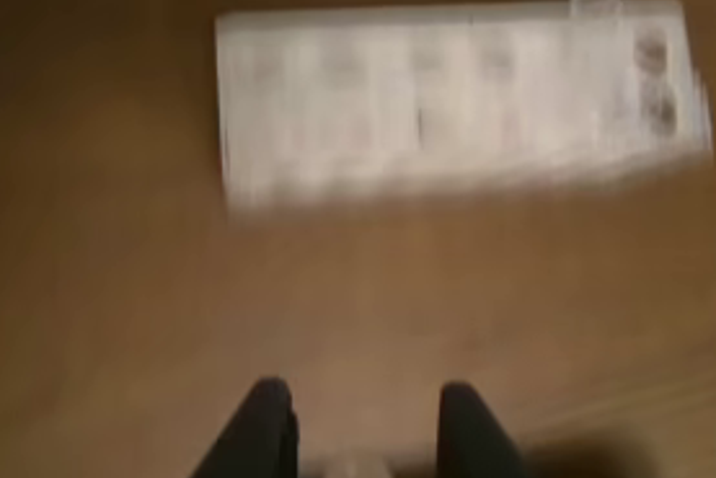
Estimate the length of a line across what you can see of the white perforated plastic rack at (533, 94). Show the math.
True size ~ 17.7 cm
Edges: (221, 118), (691, 66)
Apparent size = sqrt((691 - 221)**2 + (118 - 66)**2) = 473 px
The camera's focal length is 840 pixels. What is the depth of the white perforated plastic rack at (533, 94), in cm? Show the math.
Depth = focal length * true size / apparent size = 840 * 17.7 / 473 = 31.4 cm
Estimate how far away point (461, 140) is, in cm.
30.1
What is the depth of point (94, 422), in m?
0.343
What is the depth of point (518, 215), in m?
0.388
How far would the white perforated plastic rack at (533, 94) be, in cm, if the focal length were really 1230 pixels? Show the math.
Depth = focal length * true size / apparent size = 1230 * 17.7 / 473 = 46.0 cm
